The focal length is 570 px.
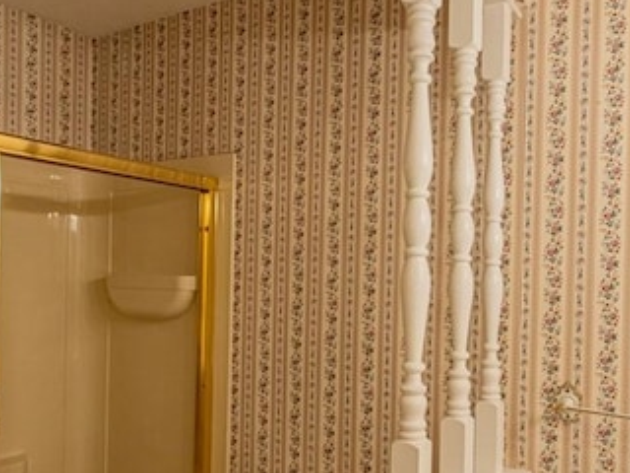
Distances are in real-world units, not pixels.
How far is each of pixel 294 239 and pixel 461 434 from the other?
35.6 inches

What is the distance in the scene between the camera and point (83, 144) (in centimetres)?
253

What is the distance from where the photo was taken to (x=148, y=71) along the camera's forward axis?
235 cm

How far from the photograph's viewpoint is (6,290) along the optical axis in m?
2.00

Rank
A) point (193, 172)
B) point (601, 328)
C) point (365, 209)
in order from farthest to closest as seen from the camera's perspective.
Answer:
point (193, 172)
point (365, 209)
point (601, 328)

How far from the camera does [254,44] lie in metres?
2.02

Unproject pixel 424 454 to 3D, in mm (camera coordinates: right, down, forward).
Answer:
(194, 384, 964)

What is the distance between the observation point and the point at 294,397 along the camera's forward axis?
181 cm

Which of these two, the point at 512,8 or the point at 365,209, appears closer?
the point at 512,8

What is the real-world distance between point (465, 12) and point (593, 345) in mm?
829

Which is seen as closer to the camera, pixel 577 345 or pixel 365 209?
pixel 577 345

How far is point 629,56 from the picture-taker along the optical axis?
1.36 metres

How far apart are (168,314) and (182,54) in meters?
0.96

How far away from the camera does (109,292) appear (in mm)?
2298

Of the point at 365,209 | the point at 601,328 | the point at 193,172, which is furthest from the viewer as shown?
the point at 193,172

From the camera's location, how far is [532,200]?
1.45m

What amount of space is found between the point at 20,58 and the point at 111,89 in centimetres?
32

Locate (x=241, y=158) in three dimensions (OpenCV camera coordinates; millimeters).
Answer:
(-243, -260, 2024)

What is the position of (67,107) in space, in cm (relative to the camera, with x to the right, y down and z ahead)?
(-98, -51, 246)

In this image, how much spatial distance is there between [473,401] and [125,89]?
1834 mm

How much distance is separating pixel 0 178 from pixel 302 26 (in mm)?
989

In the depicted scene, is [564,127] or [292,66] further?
[292,66]

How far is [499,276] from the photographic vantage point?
1.35 m
